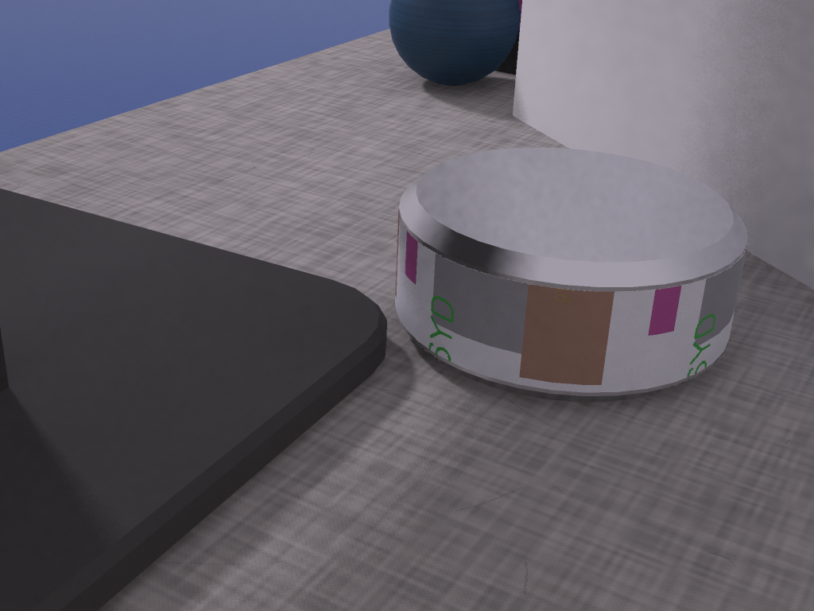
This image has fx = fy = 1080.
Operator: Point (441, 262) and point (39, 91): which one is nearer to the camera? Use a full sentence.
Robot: Looking at point (441, 262) and point (39, 91), what sits nearer the lens is point (441, 262).
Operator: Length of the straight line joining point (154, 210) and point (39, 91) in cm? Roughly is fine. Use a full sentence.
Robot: Going straight from point (154, 210) to point (39, 91) covers 345 cm.
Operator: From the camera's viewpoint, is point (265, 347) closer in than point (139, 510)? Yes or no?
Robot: No
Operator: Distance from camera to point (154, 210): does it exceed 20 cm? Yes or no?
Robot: Yes
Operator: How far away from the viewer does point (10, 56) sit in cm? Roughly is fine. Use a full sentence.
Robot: Point (10, 56) lies at roughly 392 cm from the camera.
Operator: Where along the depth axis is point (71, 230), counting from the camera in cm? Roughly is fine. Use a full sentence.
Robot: The distance between the lens and point (71, 230) is 30 cm.
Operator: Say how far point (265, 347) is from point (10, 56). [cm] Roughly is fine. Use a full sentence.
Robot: The distance from point (265, 347) to point (10, 56) is 405 cm.
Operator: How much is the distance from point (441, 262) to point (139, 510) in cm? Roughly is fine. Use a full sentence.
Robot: Point (139, 510) lies at a distance from point (441, 262) of about 9 cm.
